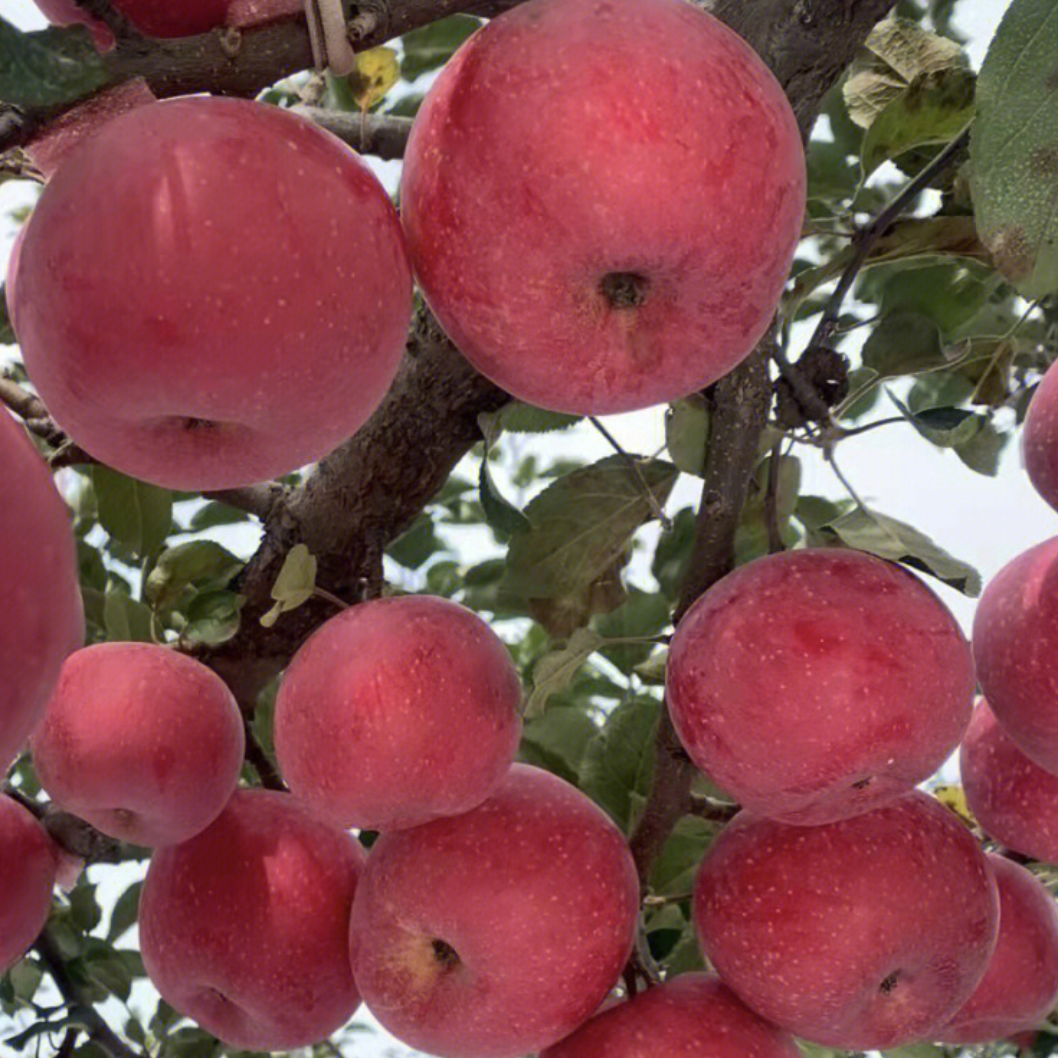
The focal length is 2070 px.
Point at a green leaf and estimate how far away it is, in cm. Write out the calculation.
Location: (582, 539)
Edges: (527, 608), (644, 459)
Apparent span = √((644 - 527)² + (608 - 459)²) = 189 px
Real span ≈ 5.7 cm
Depth = focal length · real span / apparent span = 2070 · 5.7 / 189 = 62.4 cm
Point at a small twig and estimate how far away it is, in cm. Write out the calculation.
Location: (881, 231)
Edges: (806, 344), (965, 127)
Apparent span = √((965 - 806)² + (344 - 127)²) = 269 px
Real span ≈ 7.0 cm
Depth = focal length · real span / apparent span = 2070 · 7.0 / 269 = 53.9 cm
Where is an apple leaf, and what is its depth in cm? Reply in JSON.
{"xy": [17, 56], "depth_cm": 37.2}
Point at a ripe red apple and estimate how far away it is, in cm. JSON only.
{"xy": [605, 197], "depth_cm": 41.2}
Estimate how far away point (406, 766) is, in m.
0.518
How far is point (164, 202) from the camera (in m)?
0.401
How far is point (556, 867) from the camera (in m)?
0.533
